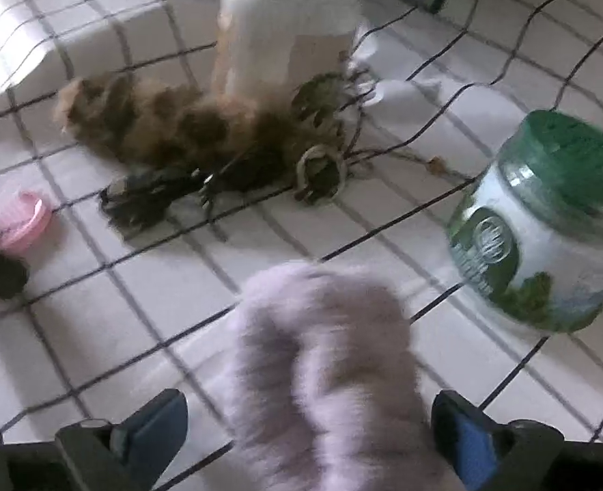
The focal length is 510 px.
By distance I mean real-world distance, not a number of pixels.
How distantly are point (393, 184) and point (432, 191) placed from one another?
0.024 m

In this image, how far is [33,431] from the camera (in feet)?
0.492

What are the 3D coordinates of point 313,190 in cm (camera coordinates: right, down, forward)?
(0.6, -2.8, 25.9)

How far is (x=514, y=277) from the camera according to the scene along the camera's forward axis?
0.634 ft

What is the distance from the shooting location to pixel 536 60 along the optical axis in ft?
0.978

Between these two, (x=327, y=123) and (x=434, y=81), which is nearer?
(x=327, y=123)

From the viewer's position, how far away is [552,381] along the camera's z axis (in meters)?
0.202

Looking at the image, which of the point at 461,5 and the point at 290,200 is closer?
the point at 290,200

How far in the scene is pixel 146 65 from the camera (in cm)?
30.9

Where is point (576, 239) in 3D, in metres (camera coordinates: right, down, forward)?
(0.105, -0.004, 0.176)

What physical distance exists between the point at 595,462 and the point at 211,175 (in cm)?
19.9

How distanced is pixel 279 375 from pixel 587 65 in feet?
0.949

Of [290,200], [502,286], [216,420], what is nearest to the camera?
[216,420]

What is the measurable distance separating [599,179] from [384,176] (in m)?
0.132

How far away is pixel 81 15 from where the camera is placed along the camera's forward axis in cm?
30.4

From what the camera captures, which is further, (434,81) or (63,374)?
(434,81)

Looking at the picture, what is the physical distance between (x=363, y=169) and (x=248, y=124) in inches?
3.00

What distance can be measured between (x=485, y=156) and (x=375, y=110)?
7.7 centimetres

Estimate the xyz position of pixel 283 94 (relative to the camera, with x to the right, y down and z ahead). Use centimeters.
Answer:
(-0.9, -7.7, 25.2)

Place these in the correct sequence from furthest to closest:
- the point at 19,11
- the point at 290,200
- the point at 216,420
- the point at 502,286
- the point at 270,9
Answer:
the point at 19,11 > the point at 290,200 > the point at 270,9 > the point at 502,286 > the point at 216,420

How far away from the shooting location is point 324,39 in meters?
0.236

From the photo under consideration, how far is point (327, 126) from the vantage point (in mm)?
272

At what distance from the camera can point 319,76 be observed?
0.249 meters
